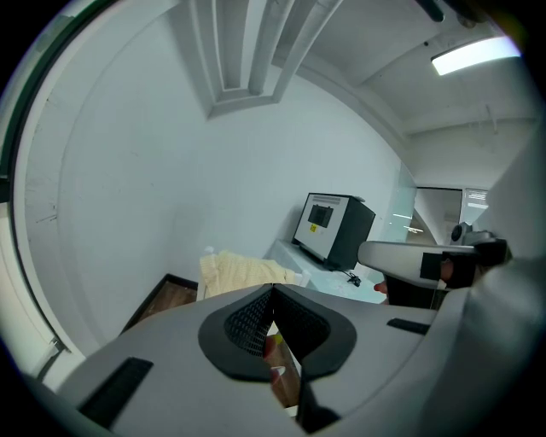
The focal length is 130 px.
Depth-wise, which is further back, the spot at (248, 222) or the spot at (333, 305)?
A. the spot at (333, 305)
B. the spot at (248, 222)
B
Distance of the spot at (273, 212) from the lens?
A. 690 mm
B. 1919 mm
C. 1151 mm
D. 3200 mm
C
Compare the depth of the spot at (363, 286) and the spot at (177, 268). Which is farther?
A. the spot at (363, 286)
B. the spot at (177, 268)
B
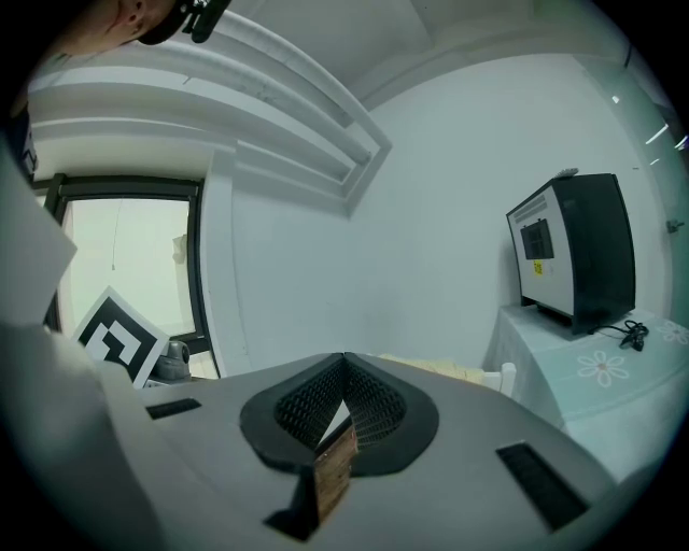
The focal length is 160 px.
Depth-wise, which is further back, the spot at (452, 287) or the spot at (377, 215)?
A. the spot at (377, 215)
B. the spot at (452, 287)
A
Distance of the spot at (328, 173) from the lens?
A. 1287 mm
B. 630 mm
A
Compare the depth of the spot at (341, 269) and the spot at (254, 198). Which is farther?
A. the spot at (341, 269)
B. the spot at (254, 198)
A
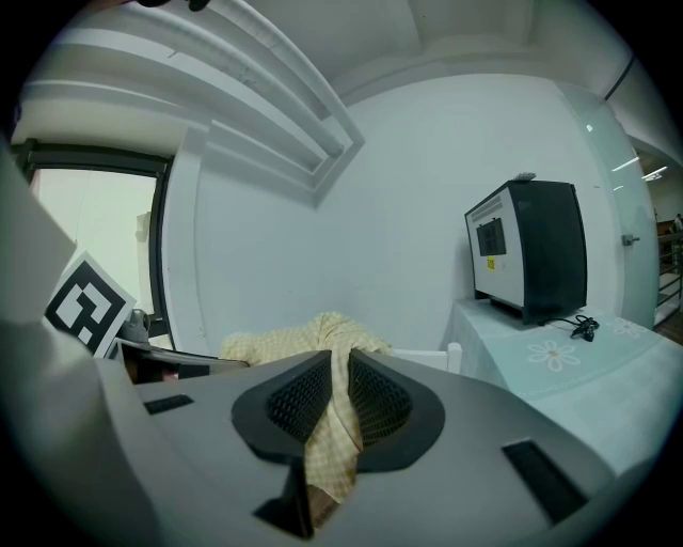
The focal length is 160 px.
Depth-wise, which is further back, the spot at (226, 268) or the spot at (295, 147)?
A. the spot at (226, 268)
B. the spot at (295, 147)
B
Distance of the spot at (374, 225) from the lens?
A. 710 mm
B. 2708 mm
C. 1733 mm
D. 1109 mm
D
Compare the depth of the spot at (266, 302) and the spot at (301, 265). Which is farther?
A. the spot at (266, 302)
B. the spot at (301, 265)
B
